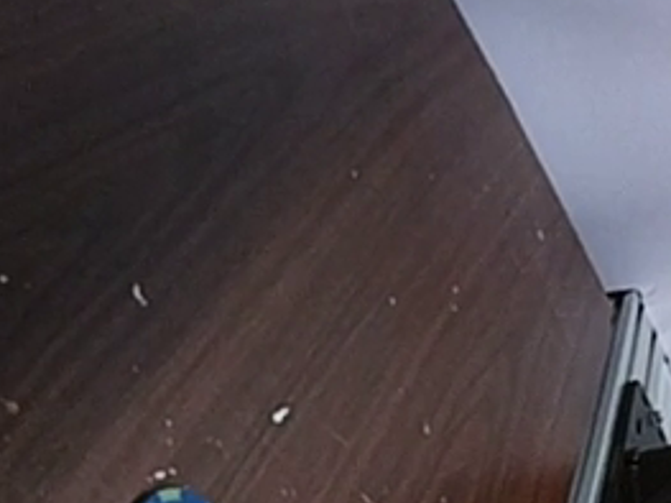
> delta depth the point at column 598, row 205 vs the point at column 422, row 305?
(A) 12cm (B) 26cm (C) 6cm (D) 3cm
B
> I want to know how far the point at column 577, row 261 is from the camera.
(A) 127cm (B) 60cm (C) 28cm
B
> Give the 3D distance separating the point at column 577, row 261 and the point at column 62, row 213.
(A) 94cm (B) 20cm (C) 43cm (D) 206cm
C
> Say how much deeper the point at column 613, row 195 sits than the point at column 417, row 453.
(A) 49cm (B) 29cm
B
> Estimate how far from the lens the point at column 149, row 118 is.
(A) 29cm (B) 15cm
A
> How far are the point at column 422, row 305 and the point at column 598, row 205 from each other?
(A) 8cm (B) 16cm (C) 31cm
C
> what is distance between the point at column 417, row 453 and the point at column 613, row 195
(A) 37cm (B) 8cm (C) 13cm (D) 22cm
A
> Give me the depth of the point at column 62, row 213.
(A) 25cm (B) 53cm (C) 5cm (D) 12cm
A
